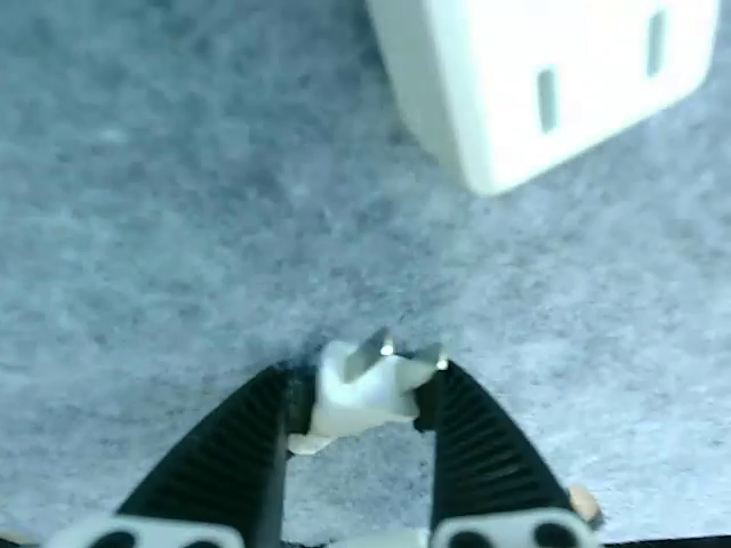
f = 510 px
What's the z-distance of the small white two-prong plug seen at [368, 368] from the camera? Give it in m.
Roughly 0.119 metres.
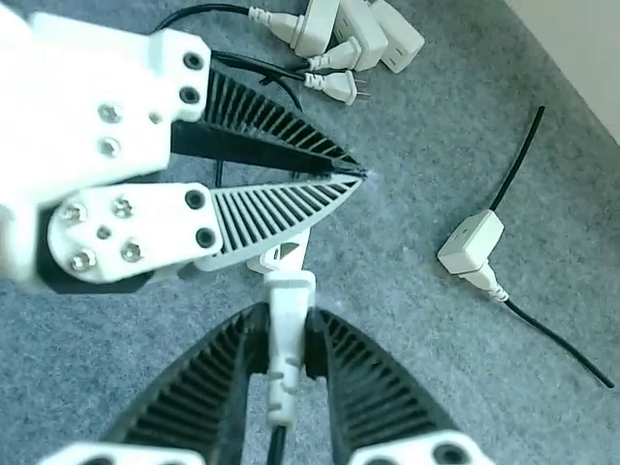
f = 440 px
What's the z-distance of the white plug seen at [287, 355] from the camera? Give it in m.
Roughly 0.116 metres.
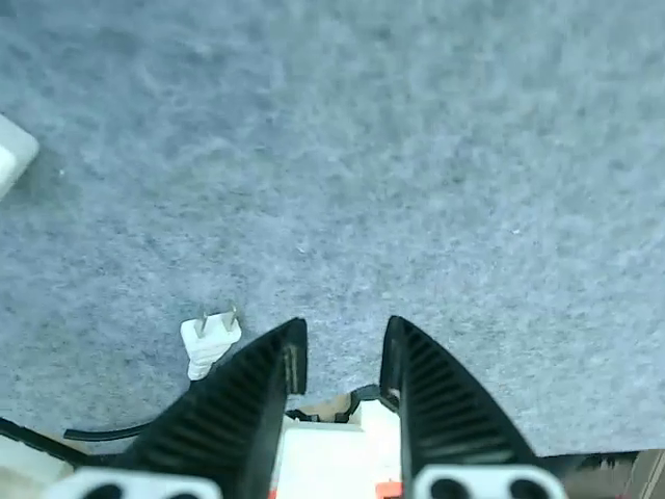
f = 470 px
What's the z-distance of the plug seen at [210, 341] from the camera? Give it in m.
Roughly 0.201 metres.
